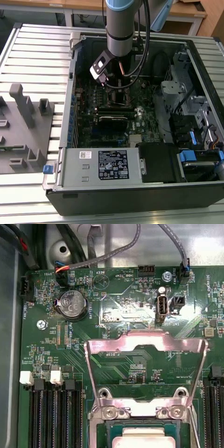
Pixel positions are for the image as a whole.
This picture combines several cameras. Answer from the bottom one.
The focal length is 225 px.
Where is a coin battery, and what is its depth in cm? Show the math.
Position in the image: (73, 303)
Edges: (62, 294), (83, 318)
Apparent size = √((83 - 62)² + (318 - 294)²) = 32 px
Physical size ≈ 2.3 cm
Distance = focal length · physical size / apparent size = 225 · 2.3 / 32 = 16.2 cm
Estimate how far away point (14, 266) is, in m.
0.164
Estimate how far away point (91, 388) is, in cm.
16.3
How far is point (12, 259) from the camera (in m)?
0.161
